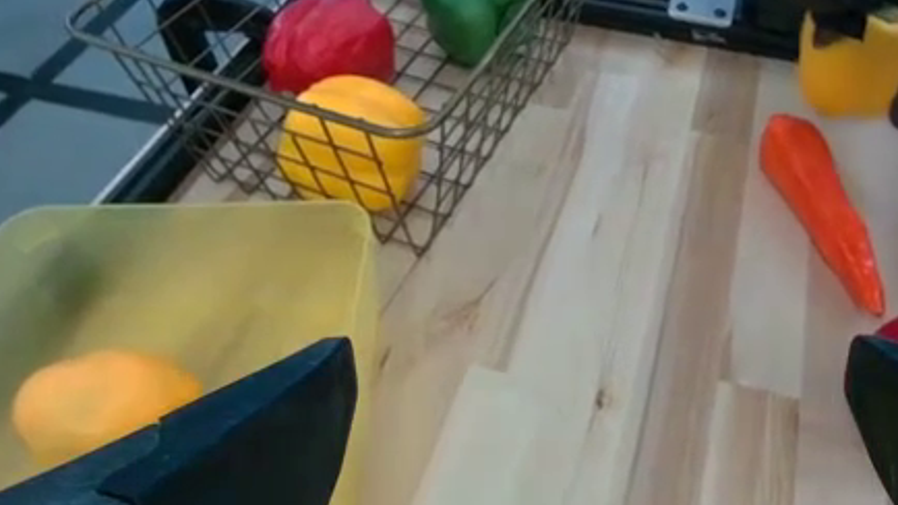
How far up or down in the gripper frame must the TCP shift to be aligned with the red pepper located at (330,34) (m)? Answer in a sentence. The up/down offset of the red pepper located at (330,34) from the tool axis, in the gripper's frame, is 0.043 m up.
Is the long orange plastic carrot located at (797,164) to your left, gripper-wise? nope
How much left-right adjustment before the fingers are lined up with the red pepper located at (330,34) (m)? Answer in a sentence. The lateral shift required before the jaws line up with the red pepper located at (330,34) is 0.148 m left.
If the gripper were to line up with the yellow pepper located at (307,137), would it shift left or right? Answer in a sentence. To line up with the yellow pepper located at (307,137), the gripper must shift left.
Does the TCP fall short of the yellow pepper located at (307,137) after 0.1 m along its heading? yep
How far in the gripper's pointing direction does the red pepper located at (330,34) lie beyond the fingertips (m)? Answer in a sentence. Only counting the approach direction, the red pepper located at (330,34) is forward of the fingertip plane by 0.359 m.
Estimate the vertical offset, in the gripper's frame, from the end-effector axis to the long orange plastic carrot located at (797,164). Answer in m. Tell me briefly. It's 0.034 m down.
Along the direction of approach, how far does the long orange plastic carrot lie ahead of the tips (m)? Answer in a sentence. Counting only the direction the gripper points, the long orange plastic carrot is ahead of the jaw tips by 0.318 m.
